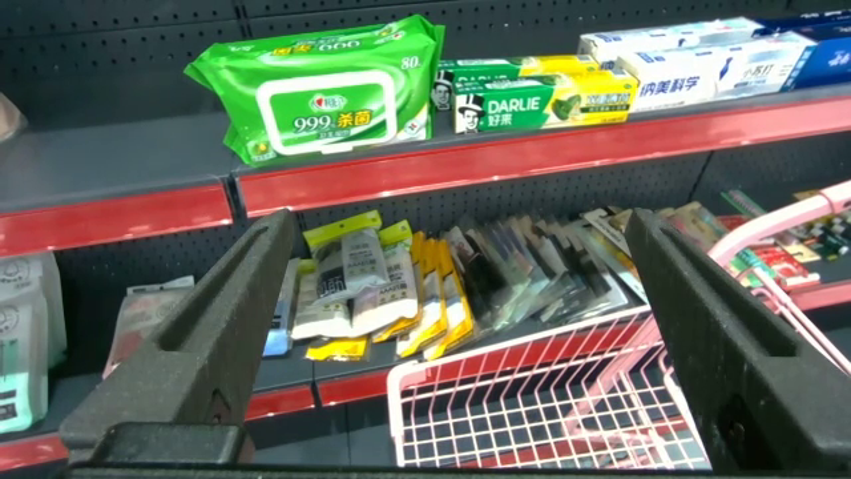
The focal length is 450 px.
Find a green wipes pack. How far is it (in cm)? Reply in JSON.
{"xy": [323, 92], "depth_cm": 37.7}
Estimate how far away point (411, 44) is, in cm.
37.7
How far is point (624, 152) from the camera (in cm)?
48.7
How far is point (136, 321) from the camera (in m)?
0.771
